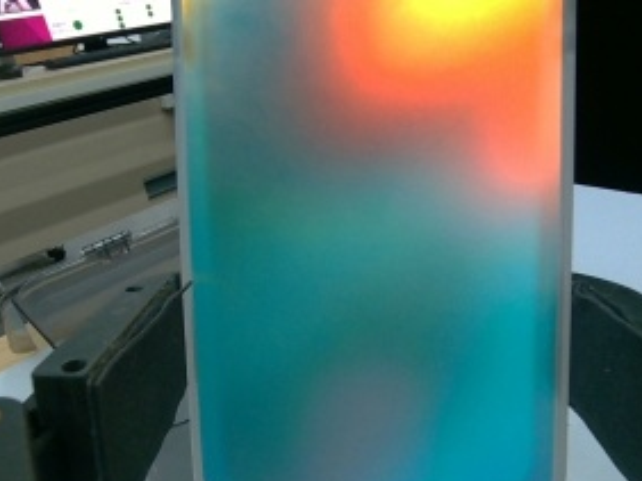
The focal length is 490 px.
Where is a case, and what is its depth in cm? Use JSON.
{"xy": [376, 274], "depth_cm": 8.6}
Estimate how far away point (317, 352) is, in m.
0.088
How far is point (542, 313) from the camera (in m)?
0.083
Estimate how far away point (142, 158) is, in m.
1.437
